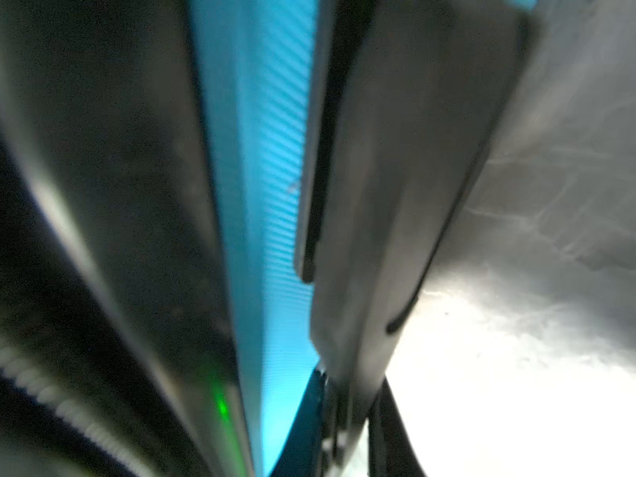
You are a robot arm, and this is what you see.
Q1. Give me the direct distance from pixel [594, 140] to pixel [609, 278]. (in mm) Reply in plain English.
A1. distance from pixel [594, 140] to pixel [609, 278] is roughly 32 millimeters

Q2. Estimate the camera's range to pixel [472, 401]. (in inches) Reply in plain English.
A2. The distance between the lens and pixel [472, 401] is 4.3 inches.

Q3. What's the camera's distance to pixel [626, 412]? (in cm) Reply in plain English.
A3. Pixel [626, 412] appears at a camera distance of 6.4 centimeters.

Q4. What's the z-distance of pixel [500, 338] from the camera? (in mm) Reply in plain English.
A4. Pixel [500, 338] appears at a camera distance of 89 millimeters.

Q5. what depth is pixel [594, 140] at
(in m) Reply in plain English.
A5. The distance from the camera to pixel [594, 140] is 0.055 meters.

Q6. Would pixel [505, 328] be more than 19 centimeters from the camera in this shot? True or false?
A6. False.

